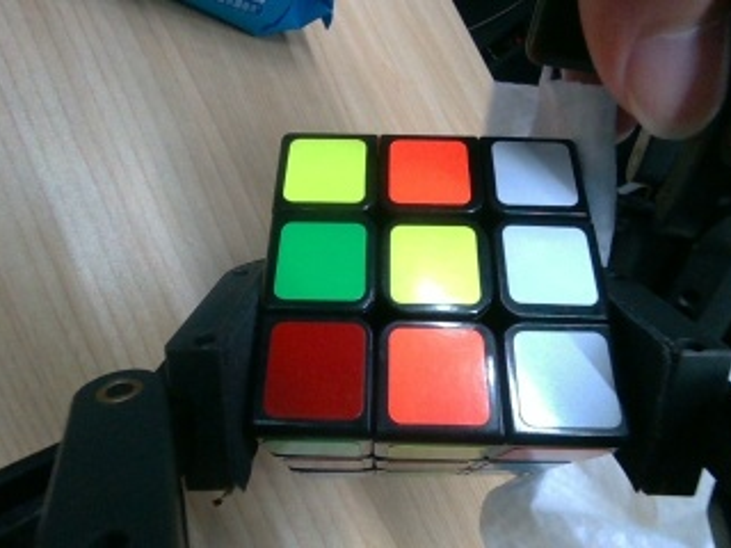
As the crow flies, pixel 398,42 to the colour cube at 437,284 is 32.0 cm.
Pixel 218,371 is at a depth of 5.9 cm.
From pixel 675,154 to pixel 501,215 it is 5.0 cm.
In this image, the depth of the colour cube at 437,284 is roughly 7.2 cm.
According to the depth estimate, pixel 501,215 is 7.7 cm from the camera.
